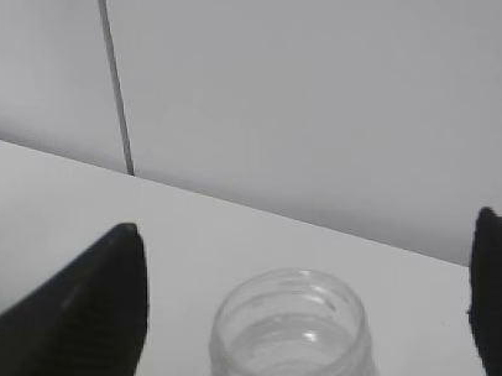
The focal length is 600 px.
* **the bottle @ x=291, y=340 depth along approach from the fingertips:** 6 in
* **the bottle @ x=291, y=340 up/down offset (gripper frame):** down 7 in
